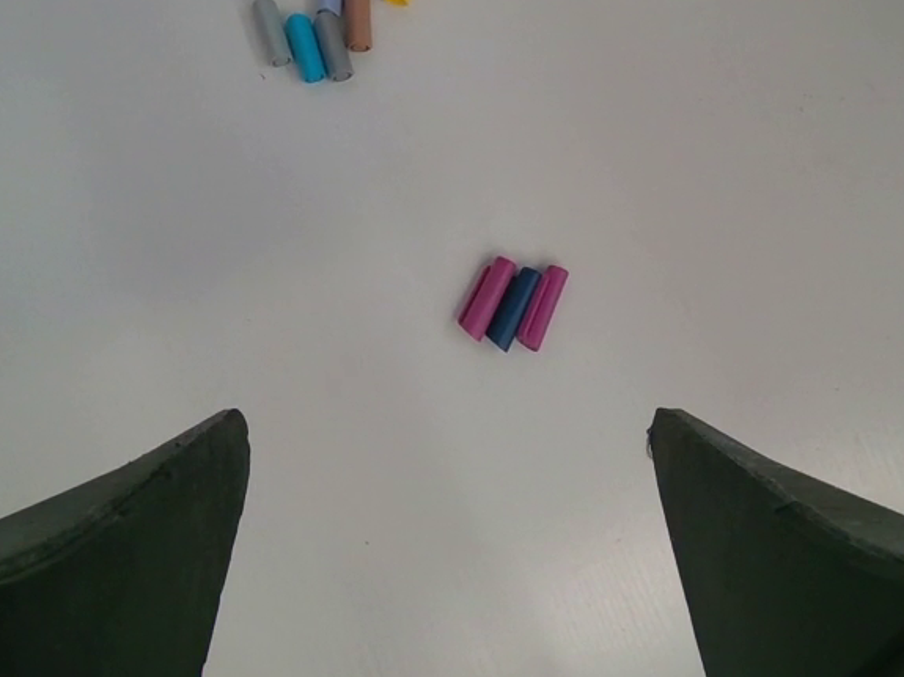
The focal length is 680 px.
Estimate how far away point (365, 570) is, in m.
0.331
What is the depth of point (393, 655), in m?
0.331
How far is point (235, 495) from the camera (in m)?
0.138
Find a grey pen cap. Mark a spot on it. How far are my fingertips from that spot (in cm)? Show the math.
Where the fingertips would meet: pixel (452, 424), depth ≈ 14.9 cm
Grey pen cap: pixel (329, 22), depth ≈ 32.5 cm
Ahead = object depth - fingertip depth = 32.5 - 14.9 = 17.6 cm
Right of the fingertips ≈ -6.1 cm
Down from the fingertips ≈ -17.3 cm
Straight-line distance = √(ahead² + right² + down²) = √(17.6² + (-6.1)² + (-17.3)²) = 25.4 cm
